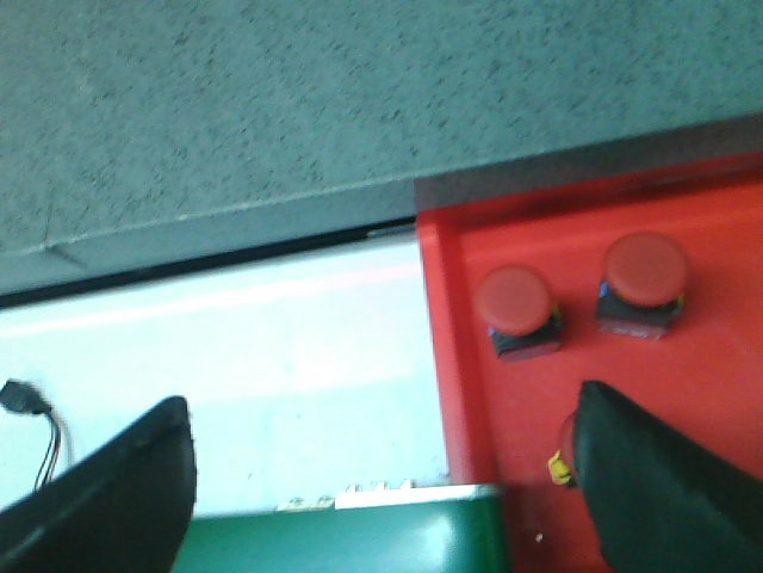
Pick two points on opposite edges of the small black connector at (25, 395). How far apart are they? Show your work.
Real span ≈ 2.2 cm
Endpoints: (24, 414), (27, 383)
Span in pixels = √((27 - 24)² + (414 - 383)²) = 31 px
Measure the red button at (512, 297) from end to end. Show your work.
Real span ≈ 3.7 cm
Endpoints: (488, 273), (541, 326)
Span in pixels = √((541 - 488)² + (326 - 273)²) = 75 px
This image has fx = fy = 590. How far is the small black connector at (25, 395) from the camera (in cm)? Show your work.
Distance from the camera = focal length · real span / span in pixels = 590 · 2.2 / 31 = 41.9 cm
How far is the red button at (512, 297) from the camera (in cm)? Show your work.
Distance from the camera = focal length · real span / span in pixels = 590 · 3.7 / 75 = 29.1 cm
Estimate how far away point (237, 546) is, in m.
0.29
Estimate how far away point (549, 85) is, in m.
0.31
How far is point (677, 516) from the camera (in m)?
0.08
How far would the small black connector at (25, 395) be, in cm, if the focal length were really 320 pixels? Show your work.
Distance from the camera = focal length · real span / span in pixels = 320 · 2.2 / 31 = 22.7 cm
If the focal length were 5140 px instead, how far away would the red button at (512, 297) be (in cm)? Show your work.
Distance from the camera = focal length · real span / span in pixels = 5140 · 3.7 / 75 = 253.6 cm
